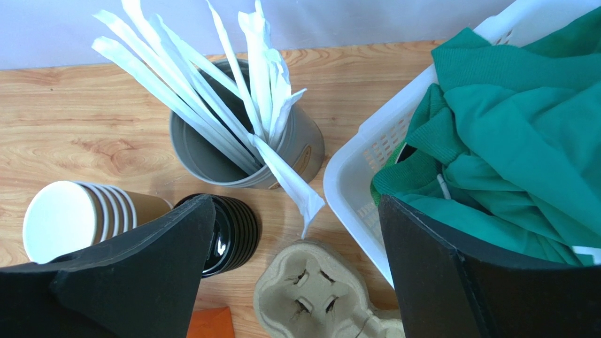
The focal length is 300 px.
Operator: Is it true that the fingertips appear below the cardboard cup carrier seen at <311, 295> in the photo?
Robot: No.
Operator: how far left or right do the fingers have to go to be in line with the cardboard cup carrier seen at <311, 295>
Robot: Just about 0.7 in to the right.
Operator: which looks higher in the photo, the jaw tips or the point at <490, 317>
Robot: In the photo, the jaw tips appear higher than the point at <490, 317>.
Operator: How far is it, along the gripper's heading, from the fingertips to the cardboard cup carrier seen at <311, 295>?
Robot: 0.9 in more.
